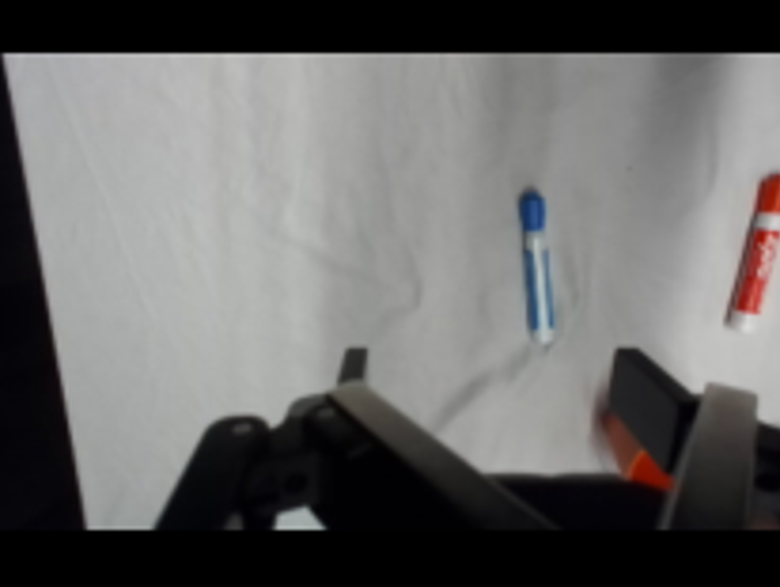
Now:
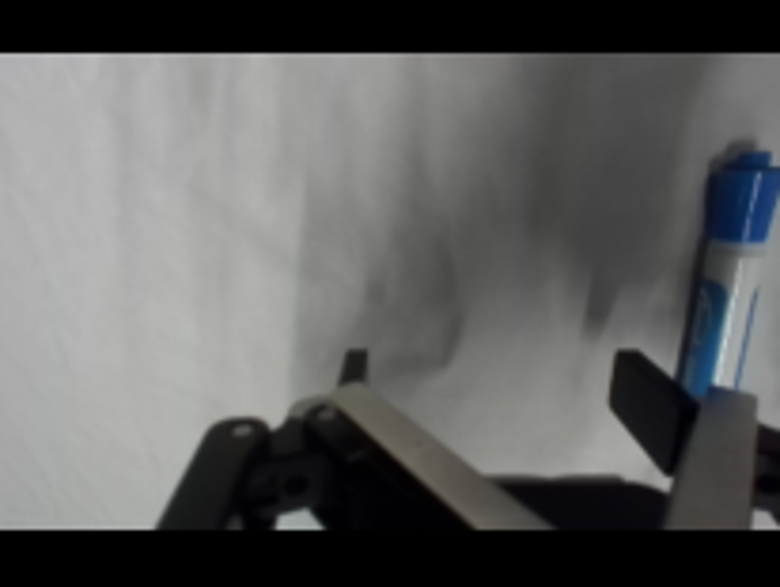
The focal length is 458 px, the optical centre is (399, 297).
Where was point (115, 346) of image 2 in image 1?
[243, 318]
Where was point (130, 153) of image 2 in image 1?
[252, 220]
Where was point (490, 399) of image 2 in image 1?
[434, 318]
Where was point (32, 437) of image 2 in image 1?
[194, 379]
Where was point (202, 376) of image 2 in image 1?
[289, 328]
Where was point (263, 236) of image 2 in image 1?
[317, 252]
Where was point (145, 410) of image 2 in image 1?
[259, 353]
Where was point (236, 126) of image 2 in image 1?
[302, 203]
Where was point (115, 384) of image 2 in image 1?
[242, 340]
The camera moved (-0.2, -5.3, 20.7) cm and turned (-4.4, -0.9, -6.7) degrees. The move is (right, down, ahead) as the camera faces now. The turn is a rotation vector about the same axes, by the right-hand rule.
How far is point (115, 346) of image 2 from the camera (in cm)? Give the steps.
Same point in image 1: (243, 318)
Lens distortion: small
Corrected for the turn = (243, 318) rotated by (4.4, 0.9, 6.7) degrees = (252, 265)
Disparity in x = 252 - 115 = 137 px
Pixels from centre = 252 - 399 = -147 px
Depth = (focal length · move right - pixels from centre · move ahead) / disparity = (458 · (-0.2) - (-147) · 20.7) / 137 = (-91.6 - (-3042.9)) / 137 = 2951.3 / 137 = 21.5 cm
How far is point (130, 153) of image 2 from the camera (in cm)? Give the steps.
Same point in image 1: (252, 220)
Lens distortion: small
Corrected for the turn = (252, 220) rotated by (4.4, 0.9, 6.7) degrees = (270, 167)
Disparity in x = 270 - 130 = 140 px
Pixels from centre = 270 - 399 = -129 px
Depth = (focal length · move right - pixels from centre · move ahead) / disparity = (458 · (-0.2) - (-129) · 20.7) / 140 = (-91.6 - (-2670.3)) / 140 = 2578.7 / 140 = 18.4 cm
